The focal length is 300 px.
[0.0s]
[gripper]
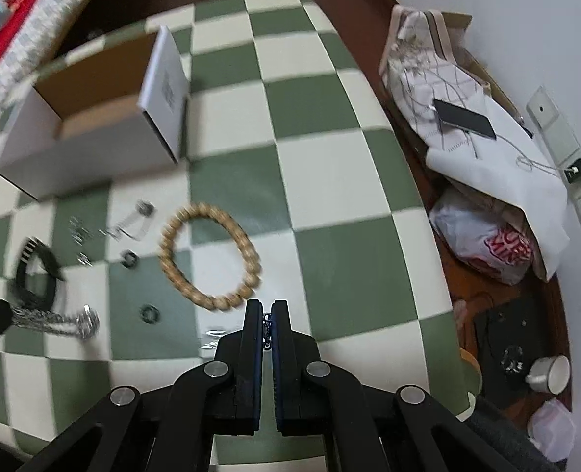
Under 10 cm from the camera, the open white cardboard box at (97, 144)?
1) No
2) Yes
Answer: 1
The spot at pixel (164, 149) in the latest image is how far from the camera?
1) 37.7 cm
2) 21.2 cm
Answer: 2
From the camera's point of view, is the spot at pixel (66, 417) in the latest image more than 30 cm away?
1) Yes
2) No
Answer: 2
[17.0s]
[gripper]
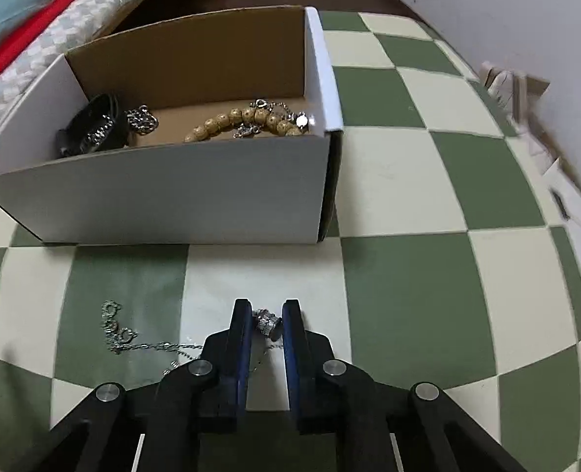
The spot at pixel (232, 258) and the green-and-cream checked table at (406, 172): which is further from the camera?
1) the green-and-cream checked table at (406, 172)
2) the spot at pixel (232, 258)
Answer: 1
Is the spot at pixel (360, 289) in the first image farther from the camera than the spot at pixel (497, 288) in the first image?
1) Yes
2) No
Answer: 2
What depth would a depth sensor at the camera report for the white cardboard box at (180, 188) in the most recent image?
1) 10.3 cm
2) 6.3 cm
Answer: 1
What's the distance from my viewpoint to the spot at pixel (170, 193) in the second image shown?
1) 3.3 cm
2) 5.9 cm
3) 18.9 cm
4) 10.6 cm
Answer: 4
